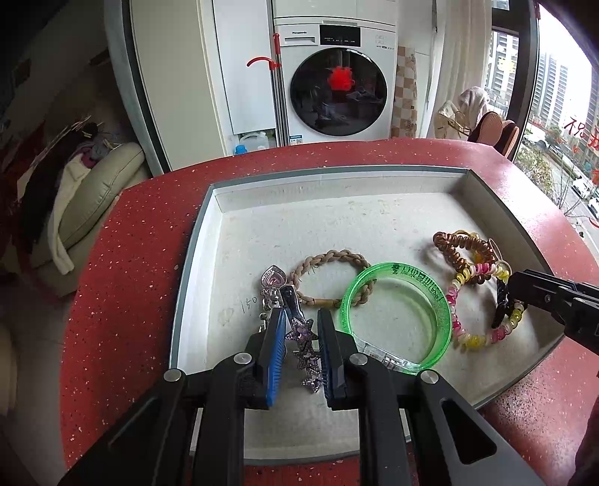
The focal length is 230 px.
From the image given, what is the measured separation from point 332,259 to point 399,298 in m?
0.057

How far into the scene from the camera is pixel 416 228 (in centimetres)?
19.3

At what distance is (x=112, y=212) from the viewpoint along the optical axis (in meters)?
0.255

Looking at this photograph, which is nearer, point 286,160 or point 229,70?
point 286,160

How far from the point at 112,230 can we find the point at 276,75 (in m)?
0.821

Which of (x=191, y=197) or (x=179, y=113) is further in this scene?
(x=179, y=113)

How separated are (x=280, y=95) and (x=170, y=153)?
1.684 feet

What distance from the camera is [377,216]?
204 mm

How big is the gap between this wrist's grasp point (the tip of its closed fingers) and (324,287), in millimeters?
35

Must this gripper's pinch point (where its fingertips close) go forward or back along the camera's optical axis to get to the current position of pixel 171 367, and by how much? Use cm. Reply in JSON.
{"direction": "back", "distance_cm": 3.5}

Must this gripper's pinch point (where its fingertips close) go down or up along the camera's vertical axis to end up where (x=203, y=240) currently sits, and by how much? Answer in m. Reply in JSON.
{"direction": "up", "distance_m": 0.047}

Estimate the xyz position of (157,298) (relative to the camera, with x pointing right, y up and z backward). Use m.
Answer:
(-0.122, -0.036, -0.165)

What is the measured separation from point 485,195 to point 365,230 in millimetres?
156

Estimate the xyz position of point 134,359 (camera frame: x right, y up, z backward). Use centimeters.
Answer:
(-12.9, -8.0, -13.0)

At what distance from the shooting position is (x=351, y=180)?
21.3 centimetres

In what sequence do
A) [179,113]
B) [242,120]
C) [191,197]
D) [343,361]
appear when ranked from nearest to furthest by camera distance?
[343,361] → [191,197] → [179,113] → [242,120]

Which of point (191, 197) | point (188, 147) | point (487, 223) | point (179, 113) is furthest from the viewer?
point (188, 147)

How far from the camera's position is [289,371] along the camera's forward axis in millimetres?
124

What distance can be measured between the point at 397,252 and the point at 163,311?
0.194 metres

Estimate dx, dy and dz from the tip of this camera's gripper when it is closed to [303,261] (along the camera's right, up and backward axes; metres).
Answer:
(0.002, 0.030, -0.045)

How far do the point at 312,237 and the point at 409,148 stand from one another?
25.8cm

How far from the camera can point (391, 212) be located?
8.17 inches

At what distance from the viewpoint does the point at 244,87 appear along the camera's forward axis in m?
0.871

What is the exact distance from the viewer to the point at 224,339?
5.45 inches

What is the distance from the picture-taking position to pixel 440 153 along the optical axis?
1.012ft

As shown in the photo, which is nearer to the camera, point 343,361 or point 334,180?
point 343,361

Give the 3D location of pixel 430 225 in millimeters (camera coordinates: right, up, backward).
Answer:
(122, 28, -195)
